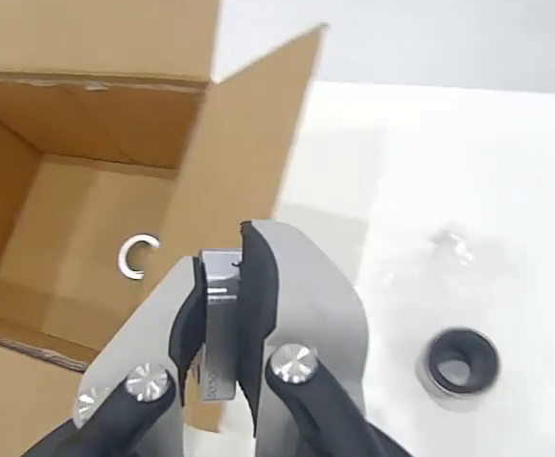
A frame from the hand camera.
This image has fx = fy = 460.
> Next: the spot at (x=305, y=384) or the spot at (x=485, y=445), which is closer to the camera?
The nearer one is the spot at (x=305, y=384).
> What distance is there between the spot at (x=310, y=366) and the spot at (x=313, y=389)? In centimeters, please.
Somewhere around 0.5 cm.
> Need to know the nearer one: the spot at (x=474, y=49) or the spot at (x=313, y=389).
The spot at (x=313, y=389) is nearer the lens.
> I want to know how far the spot at (x=305, y=384) is from the spot at (x=390, y=50). In centimeters, please.
Approximately 132.4 cm.
> Distance of the spot at (x=485, y=445) relative to the spot at (x=474, y=49)? In centimeters, please.
~112.0 cm
